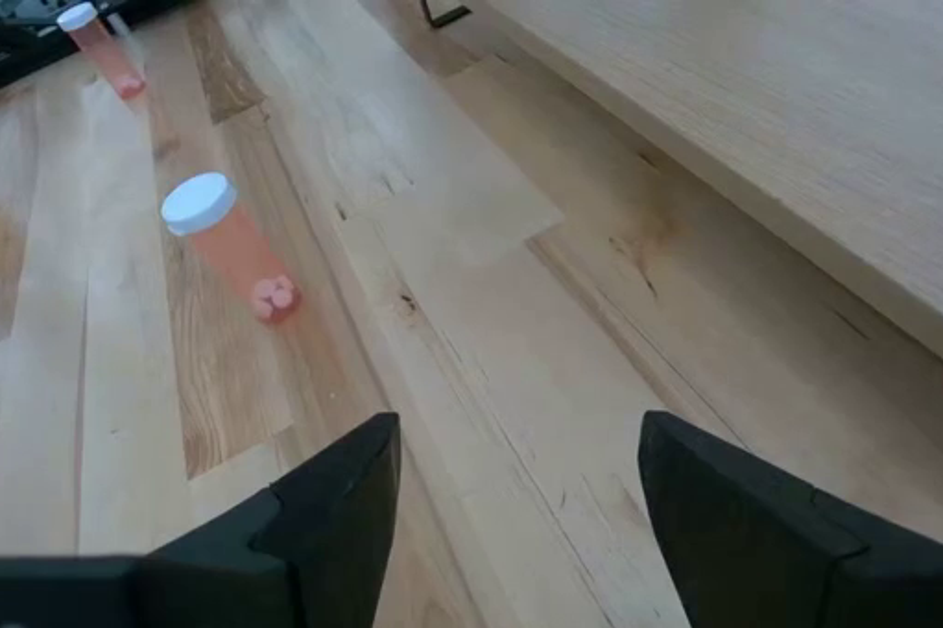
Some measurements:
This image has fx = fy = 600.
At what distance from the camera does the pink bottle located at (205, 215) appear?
0.215 m.
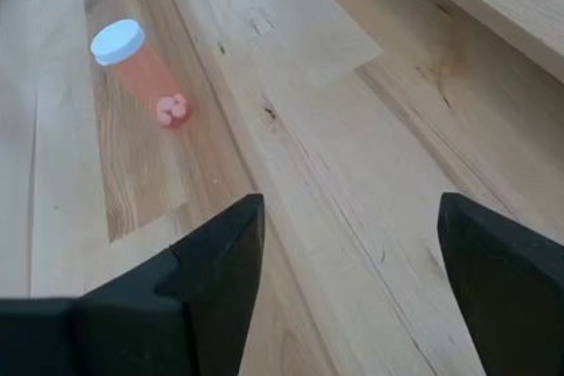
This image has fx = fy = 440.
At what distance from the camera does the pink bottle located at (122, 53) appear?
0.216 m.
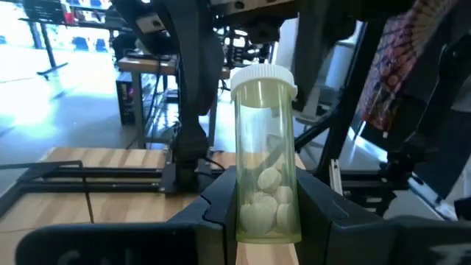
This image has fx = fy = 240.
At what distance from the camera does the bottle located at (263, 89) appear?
0.089 m.
